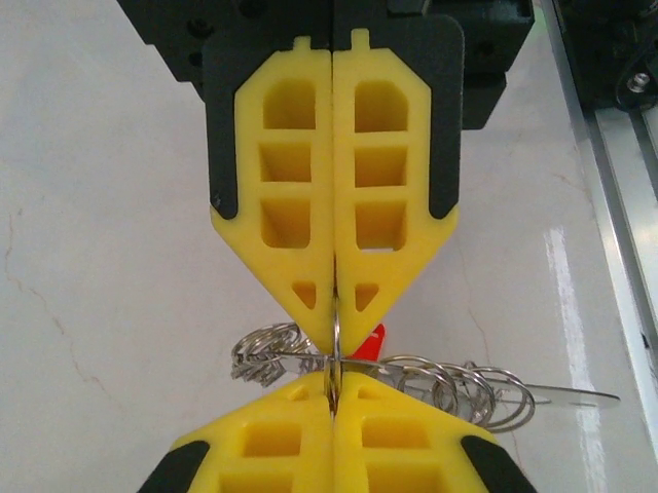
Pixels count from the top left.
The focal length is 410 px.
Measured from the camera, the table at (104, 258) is 33 cm away.
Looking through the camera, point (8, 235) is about 36 cm away.
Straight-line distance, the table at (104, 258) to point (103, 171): 9 cm.
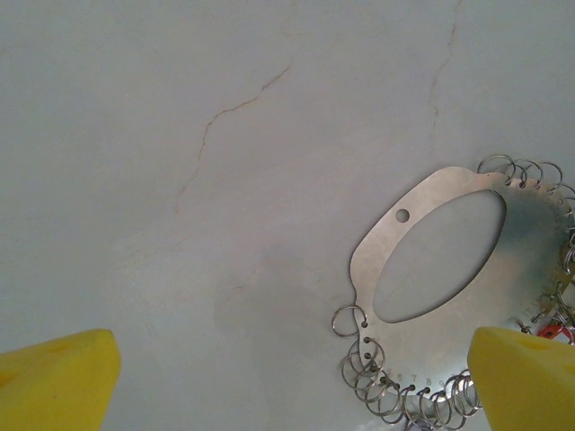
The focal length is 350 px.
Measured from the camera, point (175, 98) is 24 cm away.
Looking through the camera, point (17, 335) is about 22 cm away.
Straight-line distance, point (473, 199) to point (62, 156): 28 cm.
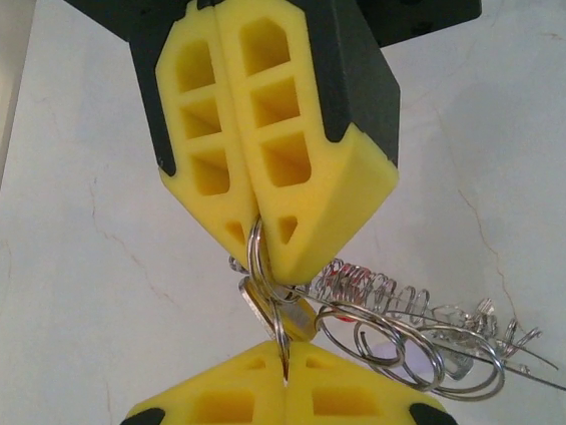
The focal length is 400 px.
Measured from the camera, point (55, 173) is 51 cm away.
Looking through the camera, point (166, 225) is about 39 cm away.
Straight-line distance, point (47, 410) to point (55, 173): 28 cm.
